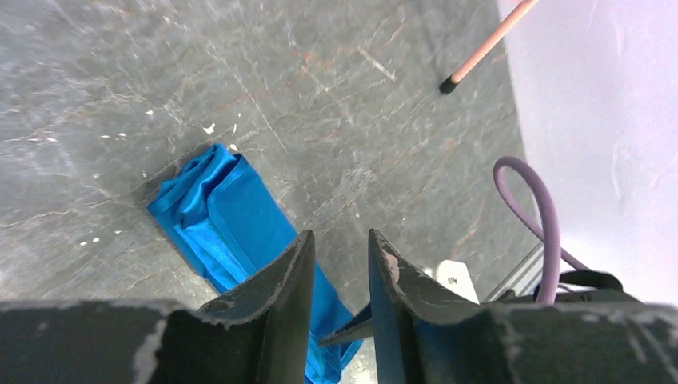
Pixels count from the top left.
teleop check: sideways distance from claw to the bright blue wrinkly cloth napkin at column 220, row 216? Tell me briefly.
My estimate is 9.3 cm to the left.
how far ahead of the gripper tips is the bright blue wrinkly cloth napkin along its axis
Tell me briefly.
Approx. 7.4 cm.
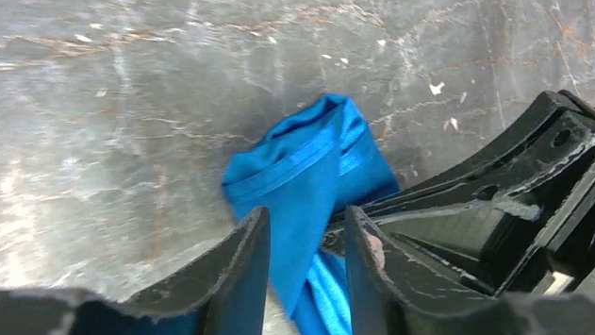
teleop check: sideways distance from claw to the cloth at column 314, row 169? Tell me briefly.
My estimate is 0.4 cm to the right.
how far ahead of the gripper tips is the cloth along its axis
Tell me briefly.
Approx. 2.9 cm.
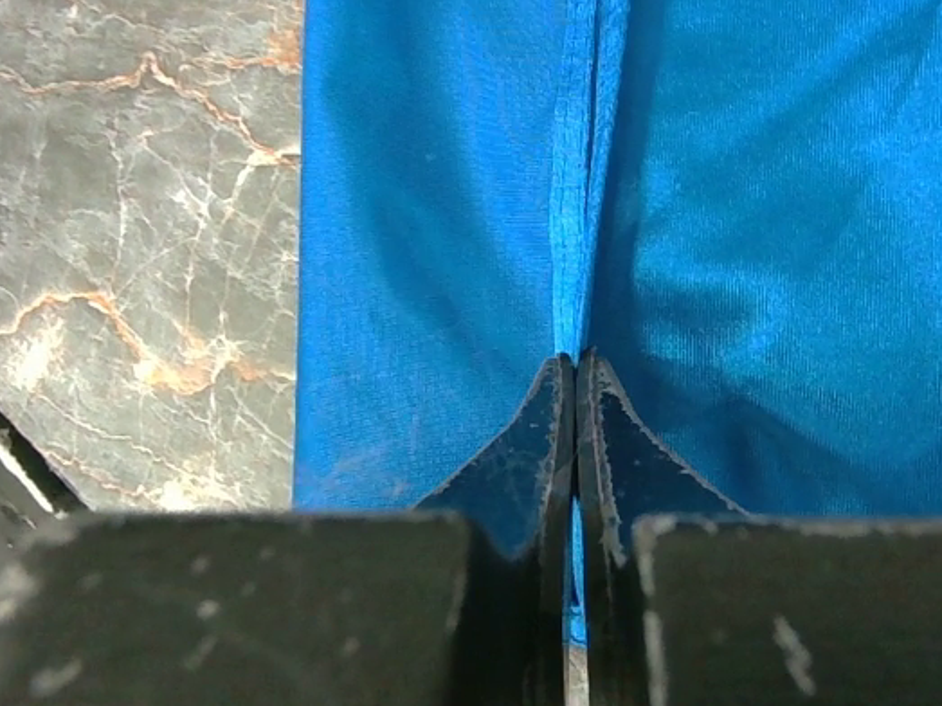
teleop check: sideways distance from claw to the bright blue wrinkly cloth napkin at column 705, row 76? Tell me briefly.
My estimate is 2.5 cm to the right.
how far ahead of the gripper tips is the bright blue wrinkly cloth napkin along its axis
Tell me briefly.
Approx. 4.6 cm.
